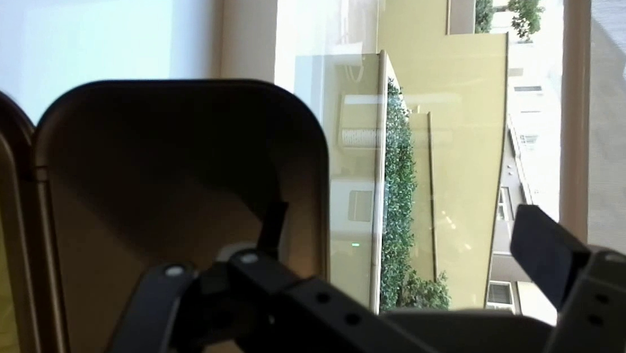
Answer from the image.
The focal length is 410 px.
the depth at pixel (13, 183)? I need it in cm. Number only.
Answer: 16.6
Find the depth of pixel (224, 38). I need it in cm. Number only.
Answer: 71.9
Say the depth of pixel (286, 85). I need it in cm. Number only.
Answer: 75.5
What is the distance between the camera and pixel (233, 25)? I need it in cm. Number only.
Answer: 71.6
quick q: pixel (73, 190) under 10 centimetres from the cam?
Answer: no
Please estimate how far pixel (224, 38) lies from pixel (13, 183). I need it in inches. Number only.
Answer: 23.8
